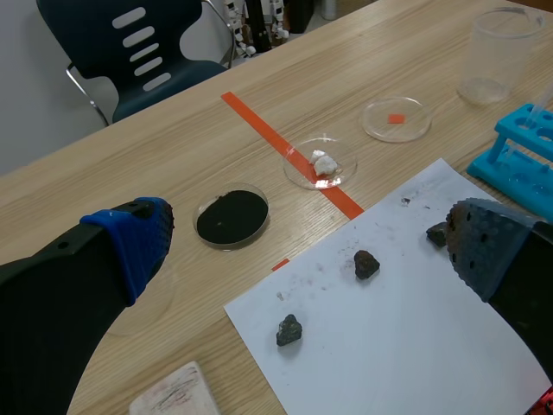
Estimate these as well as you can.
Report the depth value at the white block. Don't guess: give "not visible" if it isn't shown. 27.3 centimetres.
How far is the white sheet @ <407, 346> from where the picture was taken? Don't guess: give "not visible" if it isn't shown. 28.6 centimetres.
